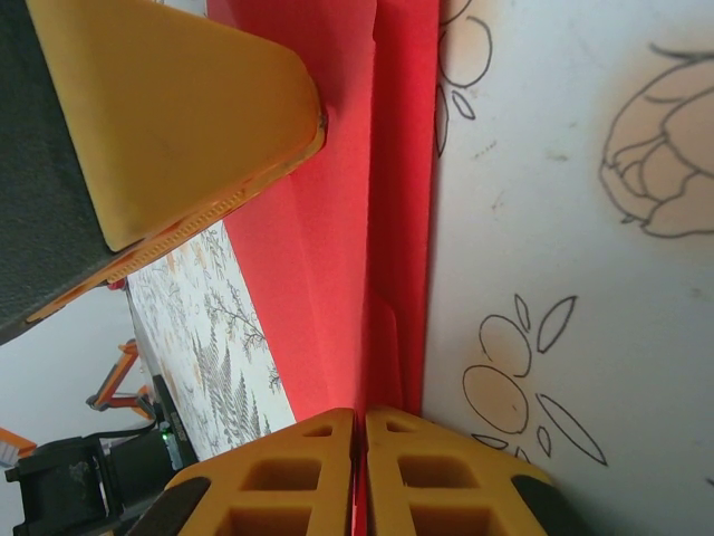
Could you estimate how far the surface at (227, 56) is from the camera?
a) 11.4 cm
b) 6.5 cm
b
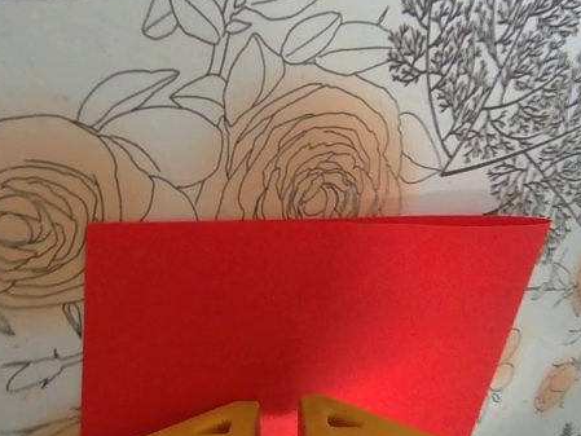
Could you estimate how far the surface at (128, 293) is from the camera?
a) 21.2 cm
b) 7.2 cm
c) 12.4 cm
b
